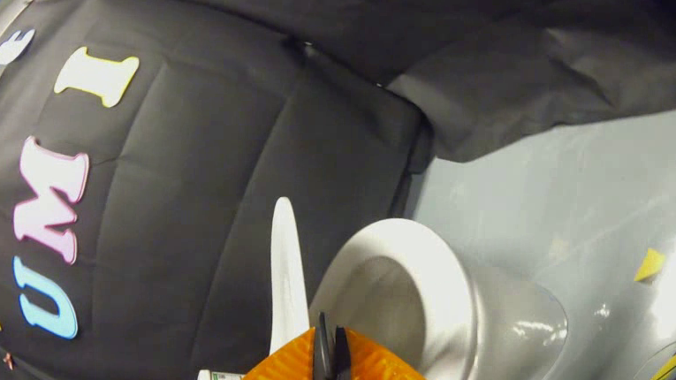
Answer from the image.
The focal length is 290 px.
Operator: For this image, is the spot at pixel (x=195, y=247) less than 40 centimetres away from the camera?
Robot: no
Operator: I'd like to know the distance between the spot at pixel (x=344, y=34) and the black cloth wall located at (x=180, y=221). (in centimeters) Round it. Say it as you would aloud.
Robot: sixty-seven centimetres
Operator: Find the distance between the spot at pixel (x=570, y=222) and the camera. (in centimeters) Round it. Say it as you would aloud.
Robot: thirty-nine centimetres
